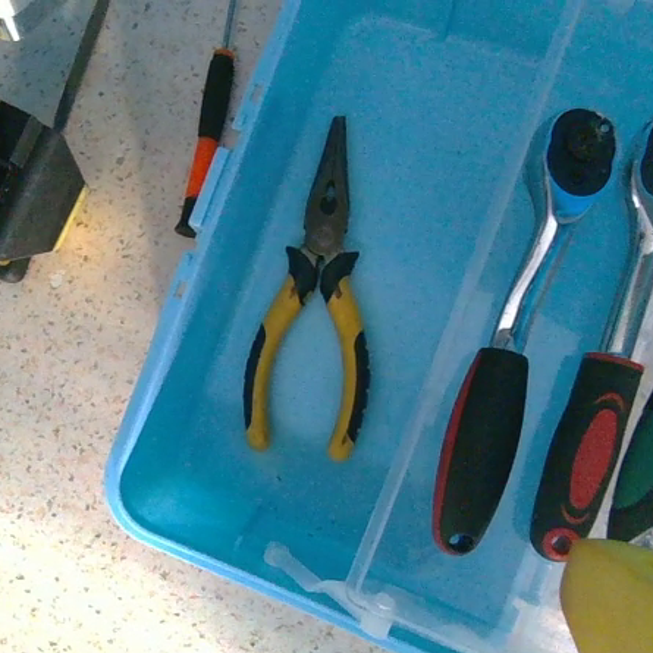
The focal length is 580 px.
1. How far back from the lens is the pale-blue tool box at (445, 87) in cm? Answer in JSON.
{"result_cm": 27.5}
2. The yellow-handled pliers at (320, 263) is on the left or the right of the end effector? Answer in JSON.
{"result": "right"}
3. How far to go forward till I'm level with the yellow-handled pliers at (320, 263) in cm? Answer in JSON.
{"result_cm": 19.4}
4. camera image wise should i go up or down to be aiming at the pale-blue tool box at (445, 87)
Answer in JSON.
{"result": "up"}
5. Does aligning the hand with the pale-blue tool box at (445, 87) involve moving right? Answer in JSON.
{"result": true}
